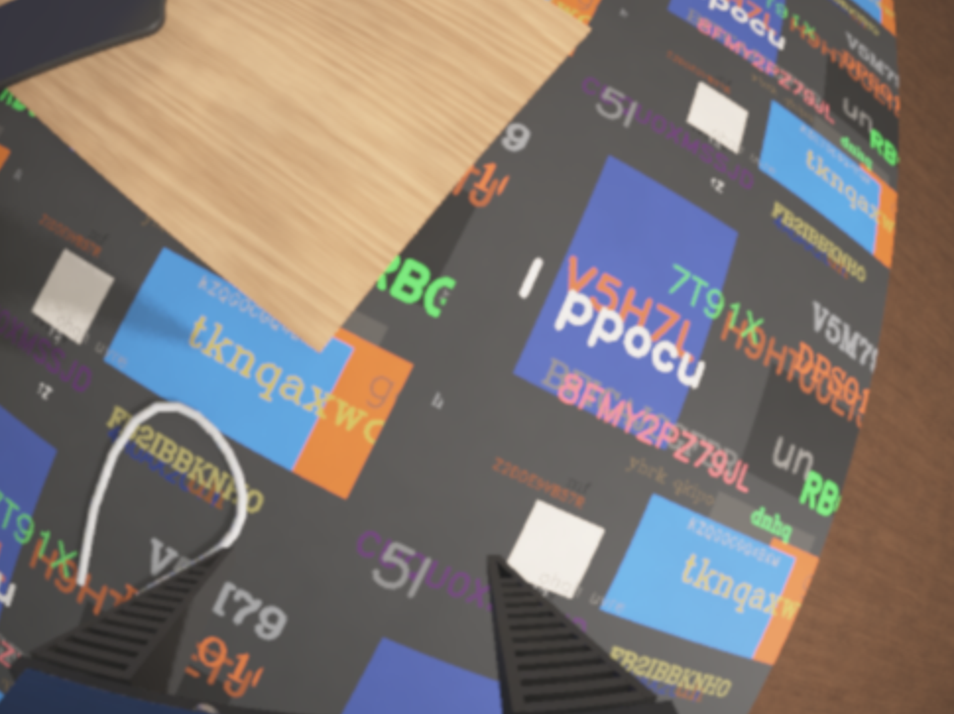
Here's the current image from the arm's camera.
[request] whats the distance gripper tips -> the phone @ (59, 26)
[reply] 33.3 cm
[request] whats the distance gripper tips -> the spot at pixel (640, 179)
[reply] 23.0 cm
